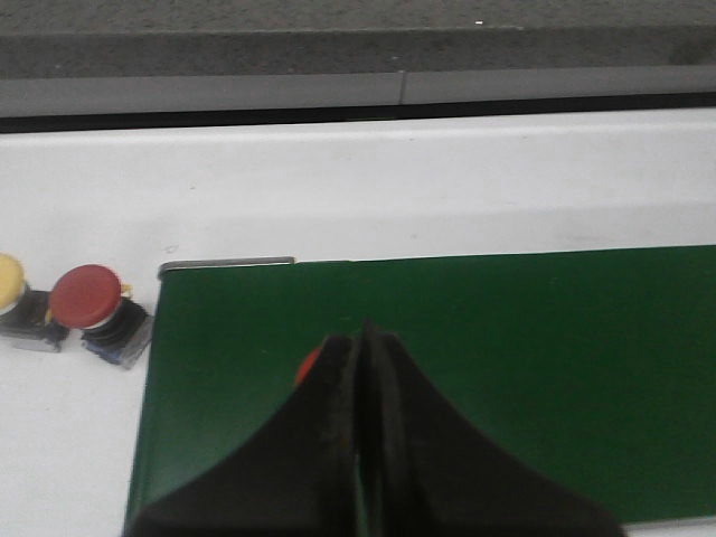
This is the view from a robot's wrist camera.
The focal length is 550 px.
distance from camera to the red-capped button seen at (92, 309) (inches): 11.9
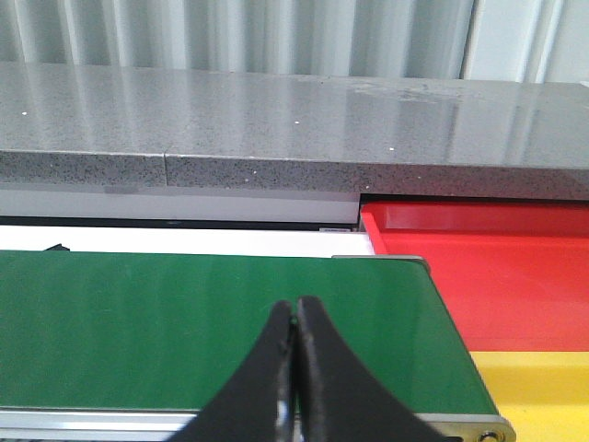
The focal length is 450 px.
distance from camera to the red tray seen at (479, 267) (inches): 18.9
